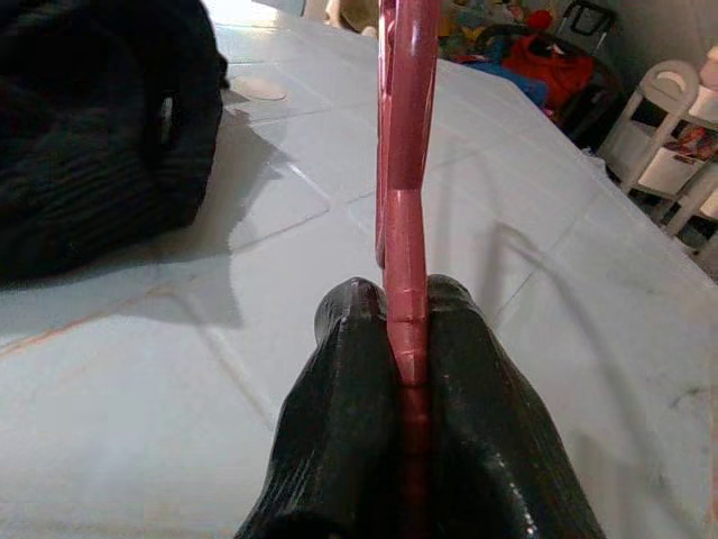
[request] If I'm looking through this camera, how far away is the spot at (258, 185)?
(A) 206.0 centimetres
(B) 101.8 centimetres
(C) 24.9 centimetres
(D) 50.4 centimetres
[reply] C
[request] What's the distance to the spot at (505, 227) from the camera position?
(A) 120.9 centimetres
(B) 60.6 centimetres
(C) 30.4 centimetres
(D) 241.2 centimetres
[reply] C
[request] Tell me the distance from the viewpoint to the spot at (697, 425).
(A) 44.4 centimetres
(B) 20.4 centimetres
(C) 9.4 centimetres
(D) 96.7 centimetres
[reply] B
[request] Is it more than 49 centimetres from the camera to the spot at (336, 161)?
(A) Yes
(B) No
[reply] B
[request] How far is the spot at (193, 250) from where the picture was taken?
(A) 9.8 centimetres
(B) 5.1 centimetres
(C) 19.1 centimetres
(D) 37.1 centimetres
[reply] C
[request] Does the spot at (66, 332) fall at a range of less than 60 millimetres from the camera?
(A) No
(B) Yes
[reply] A
